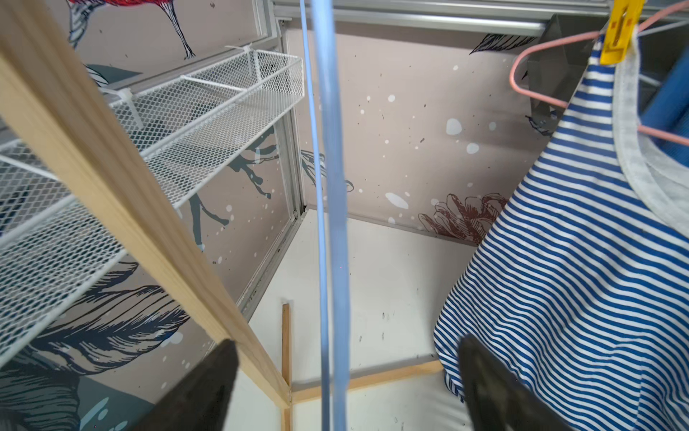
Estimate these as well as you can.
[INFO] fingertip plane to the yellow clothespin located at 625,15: 14.2 cm
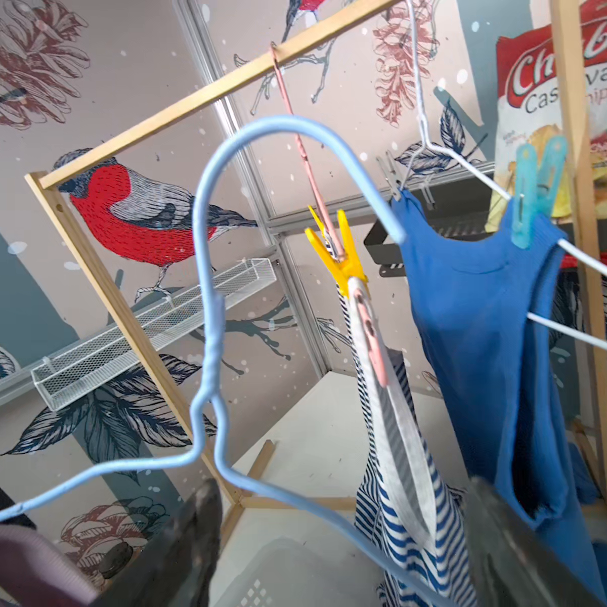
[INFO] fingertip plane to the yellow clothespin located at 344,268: 12.8 cm
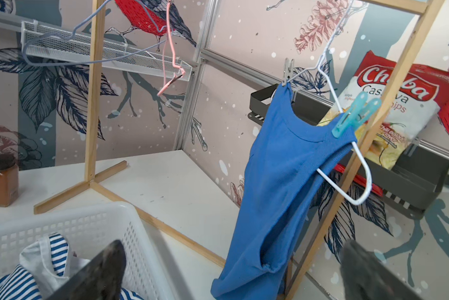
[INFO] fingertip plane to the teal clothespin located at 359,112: 15.8 cm
